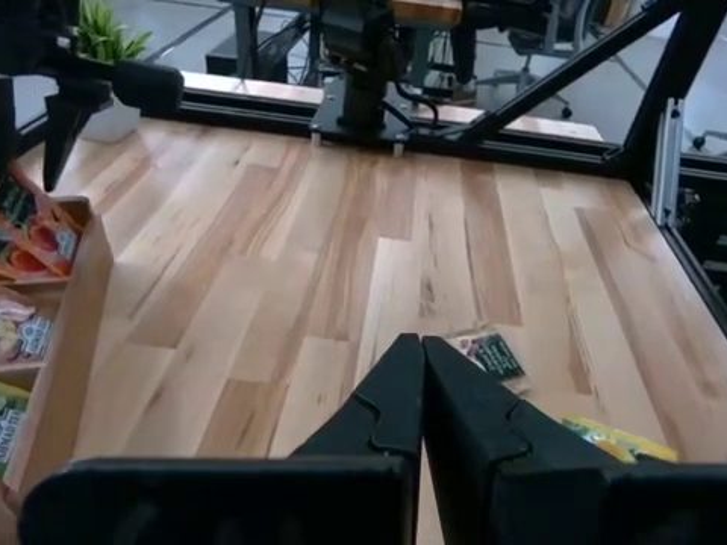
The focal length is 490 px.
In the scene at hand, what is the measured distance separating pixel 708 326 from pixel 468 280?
21.6cm

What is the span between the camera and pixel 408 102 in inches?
27.20

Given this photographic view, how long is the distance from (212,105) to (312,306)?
0.41 m

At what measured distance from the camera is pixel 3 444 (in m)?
0.25

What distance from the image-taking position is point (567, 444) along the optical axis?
0.199 feet

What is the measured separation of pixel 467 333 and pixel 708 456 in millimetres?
183

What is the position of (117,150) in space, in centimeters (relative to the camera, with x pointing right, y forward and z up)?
(-29.0, 58.9, 14.4)

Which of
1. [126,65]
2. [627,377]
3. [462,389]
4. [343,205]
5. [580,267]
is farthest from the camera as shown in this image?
[343,205]

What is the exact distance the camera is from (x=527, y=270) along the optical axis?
0.47 m

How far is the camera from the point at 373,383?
3.13 inches

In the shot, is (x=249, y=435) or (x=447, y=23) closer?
(x=249, y=435)

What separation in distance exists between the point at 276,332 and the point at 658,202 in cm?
46.7

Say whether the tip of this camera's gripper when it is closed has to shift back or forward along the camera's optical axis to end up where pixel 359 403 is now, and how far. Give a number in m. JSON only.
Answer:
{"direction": "back", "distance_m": 0.036}

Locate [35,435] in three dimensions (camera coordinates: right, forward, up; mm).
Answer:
(-164, 250, -82)

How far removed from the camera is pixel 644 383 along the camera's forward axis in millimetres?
364

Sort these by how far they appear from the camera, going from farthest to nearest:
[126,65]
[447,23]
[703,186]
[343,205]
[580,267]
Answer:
[447,23]
[703,186]
[343,205]
[580,267]
[126,65]

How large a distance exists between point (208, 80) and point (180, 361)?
1.776ft

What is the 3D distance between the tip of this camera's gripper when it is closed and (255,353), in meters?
0.27

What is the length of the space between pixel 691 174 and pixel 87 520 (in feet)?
2.44

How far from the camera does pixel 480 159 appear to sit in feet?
2.10

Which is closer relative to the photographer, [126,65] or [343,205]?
[126,65]

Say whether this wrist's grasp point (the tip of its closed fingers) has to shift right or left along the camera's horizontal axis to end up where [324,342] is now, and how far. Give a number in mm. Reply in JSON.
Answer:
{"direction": "left", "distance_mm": 44}

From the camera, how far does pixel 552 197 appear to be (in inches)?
22.90

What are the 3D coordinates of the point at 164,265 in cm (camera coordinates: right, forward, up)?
(-17.3, 43.3, 0.6)

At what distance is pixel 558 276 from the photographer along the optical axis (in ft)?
1.52

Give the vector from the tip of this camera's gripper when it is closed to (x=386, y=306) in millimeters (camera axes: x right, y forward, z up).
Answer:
(5, 304, -9)
